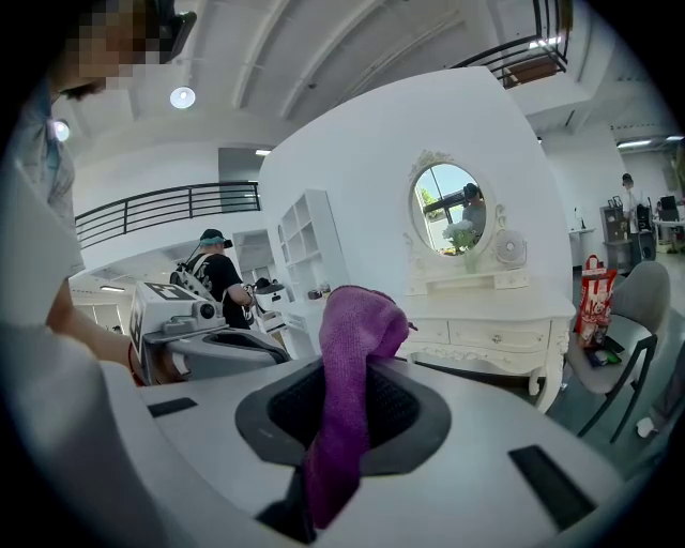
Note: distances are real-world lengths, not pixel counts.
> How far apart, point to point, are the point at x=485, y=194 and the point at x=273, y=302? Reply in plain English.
About 2905 millimeters apart.
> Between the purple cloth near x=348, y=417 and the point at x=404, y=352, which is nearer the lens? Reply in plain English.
That's the purple cloth near x=348, y=417.
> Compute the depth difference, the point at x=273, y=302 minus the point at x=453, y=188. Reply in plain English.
Approximately 1828 millimeters.
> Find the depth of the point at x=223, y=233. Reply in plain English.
It's roughly 2855 millimeters from the lens.
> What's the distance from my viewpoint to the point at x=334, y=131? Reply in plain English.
Roughly 1300 millimeters.
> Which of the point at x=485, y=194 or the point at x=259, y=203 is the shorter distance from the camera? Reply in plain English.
The point at x=485, y=194 is nearer.
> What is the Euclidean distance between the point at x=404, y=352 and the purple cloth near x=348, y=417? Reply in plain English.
Somewhere around 842 millimeters.
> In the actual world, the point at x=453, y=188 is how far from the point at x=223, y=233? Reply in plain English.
Close to 3807 millimeters.
